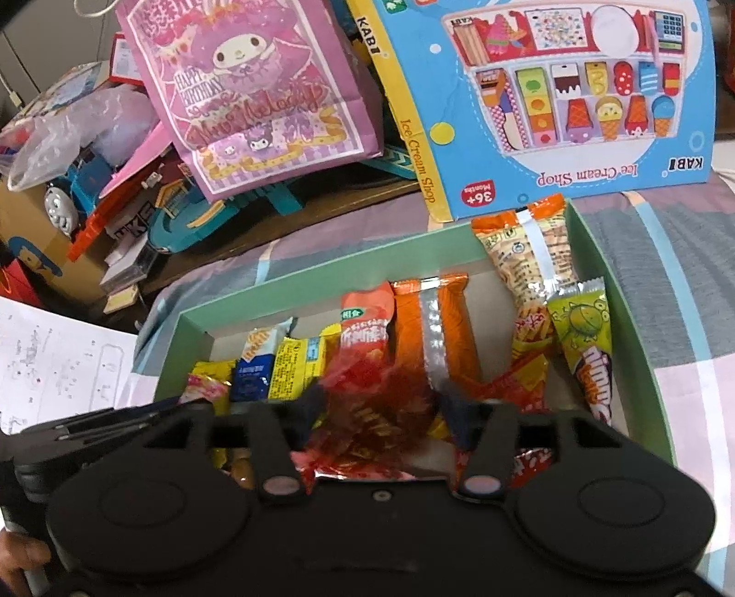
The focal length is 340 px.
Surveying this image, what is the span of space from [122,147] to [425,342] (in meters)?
0.587

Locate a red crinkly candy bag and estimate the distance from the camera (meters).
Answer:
(377, 413), 0.203 meters

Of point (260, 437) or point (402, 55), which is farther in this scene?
point (402, 55)

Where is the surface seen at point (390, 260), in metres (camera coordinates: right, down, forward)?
(0.007, -0.033, 0.259)

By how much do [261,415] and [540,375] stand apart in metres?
0.155

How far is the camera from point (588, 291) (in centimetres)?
17.2

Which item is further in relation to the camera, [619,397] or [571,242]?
[571,242]

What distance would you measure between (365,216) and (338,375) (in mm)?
202

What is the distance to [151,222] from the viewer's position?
1.520 ft

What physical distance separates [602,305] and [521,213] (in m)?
0.083

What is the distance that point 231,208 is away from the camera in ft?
1.244

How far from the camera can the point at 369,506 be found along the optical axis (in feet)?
0.170

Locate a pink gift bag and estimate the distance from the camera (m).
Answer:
(248, 92), 0.231 m

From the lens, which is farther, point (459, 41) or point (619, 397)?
point (459, 41)

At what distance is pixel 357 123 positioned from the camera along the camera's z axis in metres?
0.270

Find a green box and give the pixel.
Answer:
(629, 357)

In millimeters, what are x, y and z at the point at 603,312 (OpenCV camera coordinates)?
(128, 5, 166)

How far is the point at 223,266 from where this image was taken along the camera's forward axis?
43.1 cm

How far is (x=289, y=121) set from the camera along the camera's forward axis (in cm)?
26.8

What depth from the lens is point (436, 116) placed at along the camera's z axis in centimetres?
24.4
